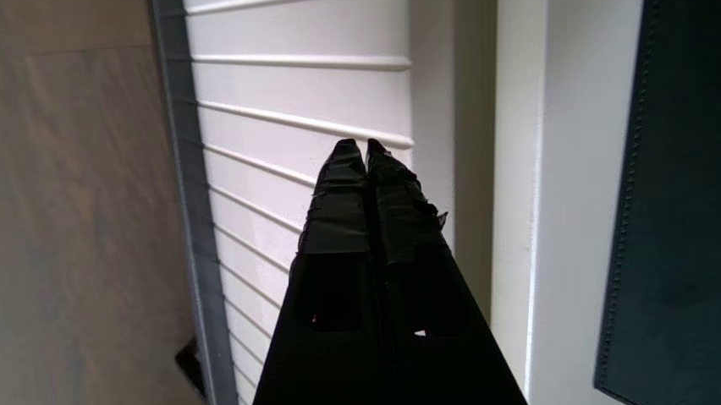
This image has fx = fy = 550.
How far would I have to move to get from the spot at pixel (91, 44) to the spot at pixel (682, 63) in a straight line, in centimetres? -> Just about 44.9 cm.
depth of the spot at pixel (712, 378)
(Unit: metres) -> Looks like 0.200 m.
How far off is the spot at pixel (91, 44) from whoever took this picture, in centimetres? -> Around 46.0 cm.
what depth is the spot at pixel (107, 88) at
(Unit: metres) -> Roughly 0.476 m from the viewpoint.
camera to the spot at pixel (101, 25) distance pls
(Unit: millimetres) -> 461 mm, roughly.
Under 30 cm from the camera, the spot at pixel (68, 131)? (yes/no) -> no
